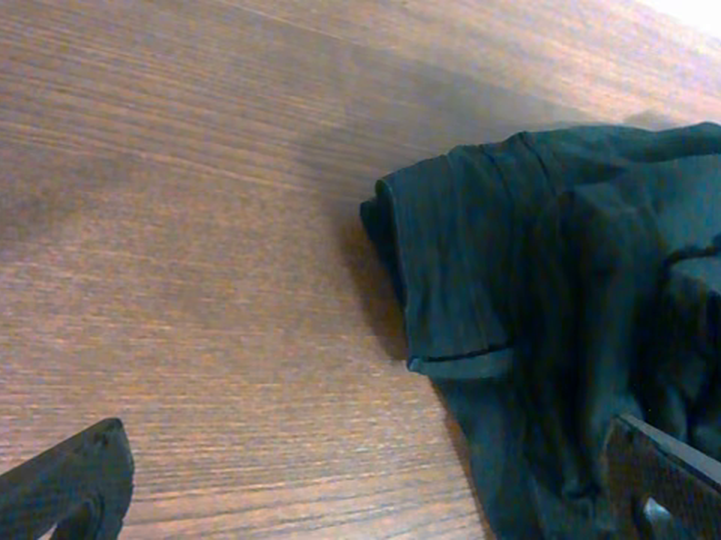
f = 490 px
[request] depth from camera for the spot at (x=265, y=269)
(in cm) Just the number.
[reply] 23.3
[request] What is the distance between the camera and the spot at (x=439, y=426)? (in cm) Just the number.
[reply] 24.1
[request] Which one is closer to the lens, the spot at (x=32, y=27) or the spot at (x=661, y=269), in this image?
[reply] spot at (x=32, y=27)
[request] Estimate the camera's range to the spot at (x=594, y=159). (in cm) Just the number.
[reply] 30.8
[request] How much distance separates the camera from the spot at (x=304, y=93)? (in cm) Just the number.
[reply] 27.2
